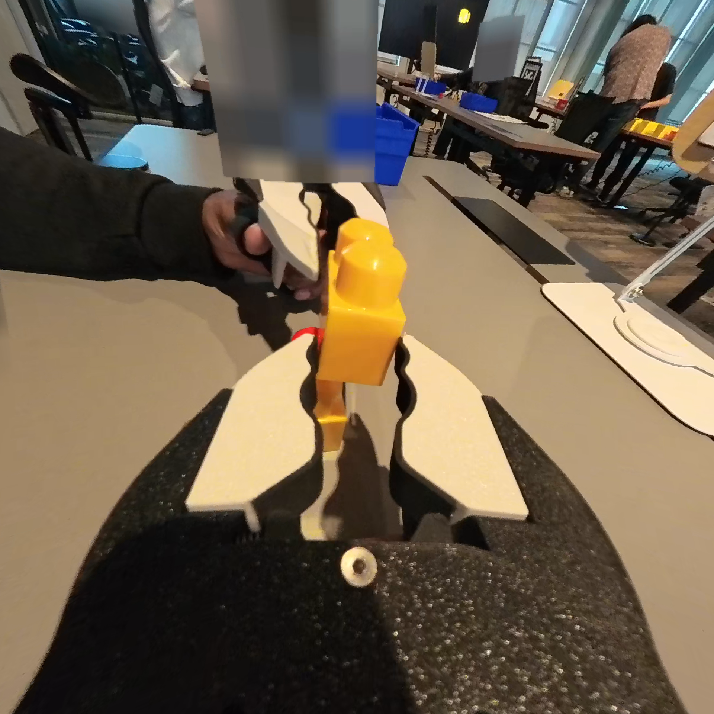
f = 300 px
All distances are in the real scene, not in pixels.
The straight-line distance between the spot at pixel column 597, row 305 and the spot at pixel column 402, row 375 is 41.0 centimeters.
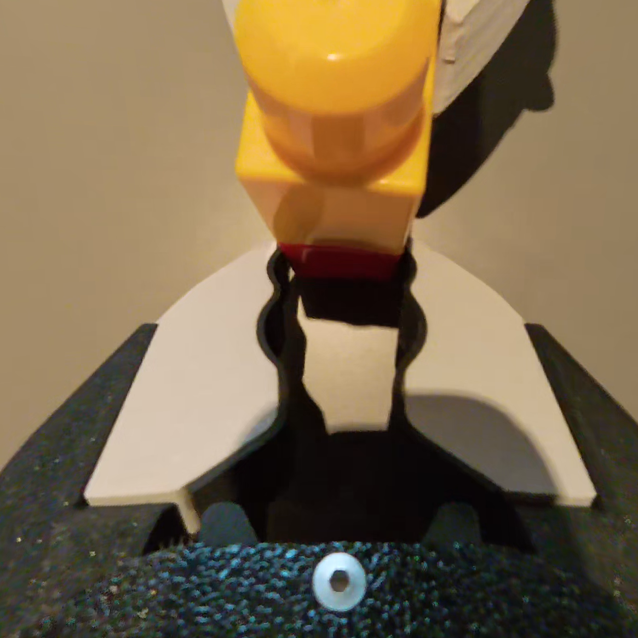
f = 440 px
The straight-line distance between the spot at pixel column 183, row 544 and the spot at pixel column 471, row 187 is 13.1 centimeters.
